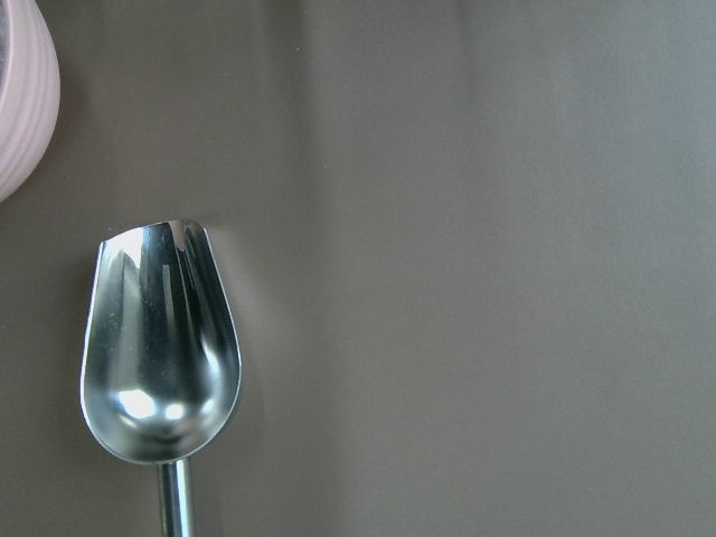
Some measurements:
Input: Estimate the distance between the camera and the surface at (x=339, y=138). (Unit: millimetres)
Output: 338 mm
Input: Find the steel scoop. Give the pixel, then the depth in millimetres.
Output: (x=161, y=359), 317 mm
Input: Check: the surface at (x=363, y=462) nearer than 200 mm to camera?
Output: no
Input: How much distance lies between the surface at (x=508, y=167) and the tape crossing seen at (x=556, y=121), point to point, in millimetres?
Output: This photo doesn't show any tape crossing.
